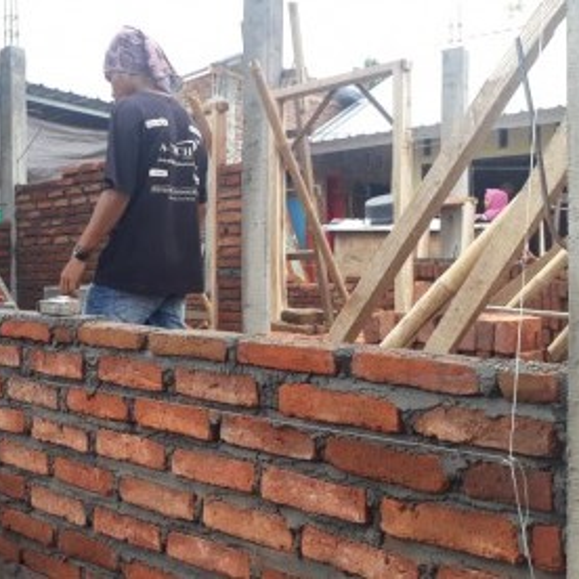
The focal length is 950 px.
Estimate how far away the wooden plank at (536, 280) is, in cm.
282.0
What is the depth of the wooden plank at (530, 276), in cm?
329.7
